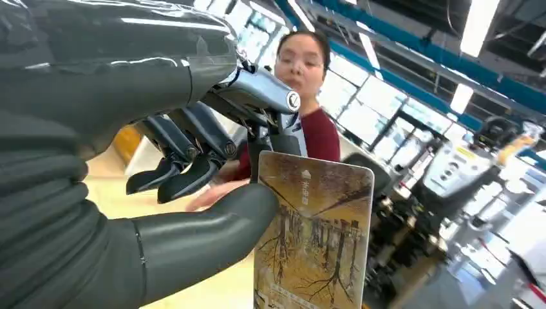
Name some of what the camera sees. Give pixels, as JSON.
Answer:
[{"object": "card", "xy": [314, 235]}]

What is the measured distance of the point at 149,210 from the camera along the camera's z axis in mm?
493
